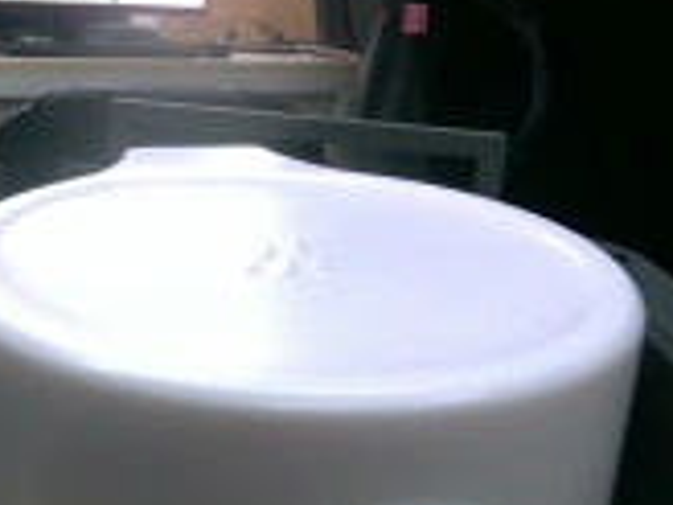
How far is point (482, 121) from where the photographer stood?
178.1cm

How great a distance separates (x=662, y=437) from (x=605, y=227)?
163.2cm

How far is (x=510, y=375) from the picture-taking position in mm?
65

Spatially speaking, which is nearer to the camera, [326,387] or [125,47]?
[326,387]

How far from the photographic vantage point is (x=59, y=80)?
64.29 inches

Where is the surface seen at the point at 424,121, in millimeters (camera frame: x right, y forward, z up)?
(156, 1711, 244)

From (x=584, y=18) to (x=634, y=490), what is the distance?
162.2cm

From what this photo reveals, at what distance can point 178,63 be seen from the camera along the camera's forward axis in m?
1.782

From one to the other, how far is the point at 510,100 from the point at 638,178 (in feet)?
0.864

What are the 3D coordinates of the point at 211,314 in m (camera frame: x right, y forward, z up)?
(-0.010, 0.068, -0.005)

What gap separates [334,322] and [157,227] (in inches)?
0.97

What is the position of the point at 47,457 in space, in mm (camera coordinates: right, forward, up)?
(-21, 62, -15)

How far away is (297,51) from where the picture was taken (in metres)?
2.135

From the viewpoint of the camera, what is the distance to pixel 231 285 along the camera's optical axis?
2.91 inches

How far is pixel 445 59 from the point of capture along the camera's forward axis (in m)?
1.706

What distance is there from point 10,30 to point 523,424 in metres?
2.053

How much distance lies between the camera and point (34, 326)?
6.3 centimetres

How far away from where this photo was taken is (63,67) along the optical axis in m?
1.630
